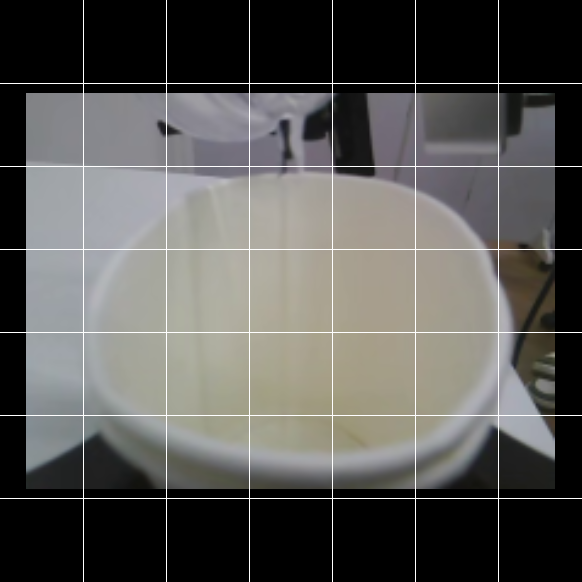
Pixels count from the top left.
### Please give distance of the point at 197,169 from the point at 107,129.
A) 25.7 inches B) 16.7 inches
A

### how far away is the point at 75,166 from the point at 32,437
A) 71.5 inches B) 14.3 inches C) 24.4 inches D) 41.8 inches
B

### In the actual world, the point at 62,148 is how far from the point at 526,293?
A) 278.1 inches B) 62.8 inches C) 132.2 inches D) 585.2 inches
B

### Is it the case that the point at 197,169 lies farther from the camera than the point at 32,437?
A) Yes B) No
A

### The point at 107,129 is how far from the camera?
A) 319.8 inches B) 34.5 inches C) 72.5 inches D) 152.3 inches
B

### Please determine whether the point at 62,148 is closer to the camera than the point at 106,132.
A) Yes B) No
A

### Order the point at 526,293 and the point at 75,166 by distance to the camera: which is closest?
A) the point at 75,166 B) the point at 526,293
A

